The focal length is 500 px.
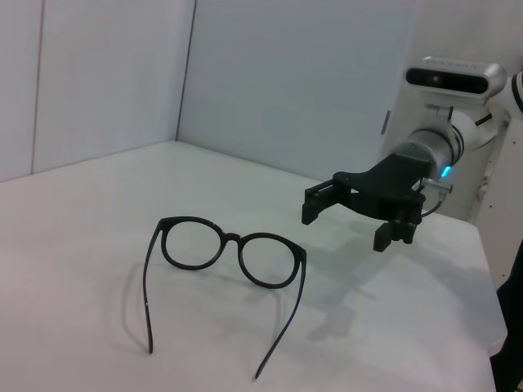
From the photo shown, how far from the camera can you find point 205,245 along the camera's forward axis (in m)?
0.556

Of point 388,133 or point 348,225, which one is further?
point 388,133

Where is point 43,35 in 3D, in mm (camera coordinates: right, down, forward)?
(-245, -188, 580)

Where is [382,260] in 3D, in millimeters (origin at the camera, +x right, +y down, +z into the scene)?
(157, 78, 617)

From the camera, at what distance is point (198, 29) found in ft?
2.992

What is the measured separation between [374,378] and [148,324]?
181mm

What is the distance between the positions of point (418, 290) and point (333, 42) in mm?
476

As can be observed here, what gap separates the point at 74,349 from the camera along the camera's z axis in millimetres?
352

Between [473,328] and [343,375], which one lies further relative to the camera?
[473,328]

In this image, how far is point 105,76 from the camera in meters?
0.712

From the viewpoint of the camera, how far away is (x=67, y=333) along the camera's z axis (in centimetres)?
36.7

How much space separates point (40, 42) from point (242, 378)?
1.469ft

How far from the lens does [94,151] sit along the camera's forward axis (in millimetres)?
746

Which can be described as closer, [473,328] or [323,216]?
[473,328]

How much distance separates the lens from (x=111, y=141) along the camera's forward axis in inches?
30.70

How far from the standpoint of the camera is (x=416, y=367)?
41.2 cm

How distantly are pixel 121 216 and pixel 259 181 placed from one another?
306 mm
